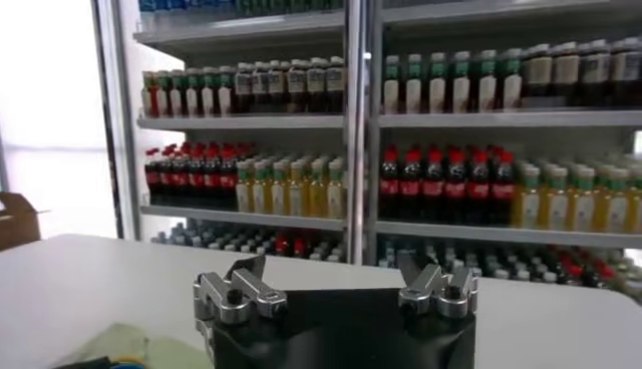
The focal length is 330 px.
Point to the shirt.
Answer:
[110, 350]

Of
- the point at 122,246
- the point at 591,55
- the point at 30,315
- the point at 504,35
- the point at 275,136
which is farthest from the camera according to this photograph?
the point at 275,136

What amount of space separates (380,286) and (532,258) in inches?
33.44

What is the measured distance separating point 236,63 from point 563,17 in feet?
4.14

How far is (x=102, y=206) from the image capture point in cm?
233.2

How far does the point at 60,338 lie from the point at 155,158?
105.0 cm

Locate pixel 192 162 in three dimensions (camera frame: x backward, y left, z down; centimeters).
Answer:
(-131.6, 52.6, -10.2)

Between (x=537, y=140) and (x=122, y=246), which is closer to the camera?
(x=122, y=246)

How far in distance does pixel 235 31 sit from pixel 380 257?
3.271 feet

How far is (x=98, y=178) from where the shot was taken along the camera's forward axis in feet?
7.55

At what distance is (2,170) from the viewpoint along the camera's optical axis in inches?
97.98

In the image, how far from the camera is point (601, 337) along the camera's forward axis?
415mm

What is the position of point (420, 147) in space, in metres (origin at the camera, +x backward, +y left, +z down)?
(-1.335, -0.386, -0.164)

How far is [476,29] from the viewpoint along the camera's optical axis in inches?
44.99

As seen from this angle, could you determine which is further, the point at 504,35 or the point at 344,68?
the point at 504,35

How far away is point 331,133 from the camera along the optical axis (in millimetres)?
1444

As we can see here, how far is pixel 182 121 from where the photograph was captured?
129.1 cm

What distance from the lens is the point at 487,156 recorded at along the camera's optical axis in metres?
1.07
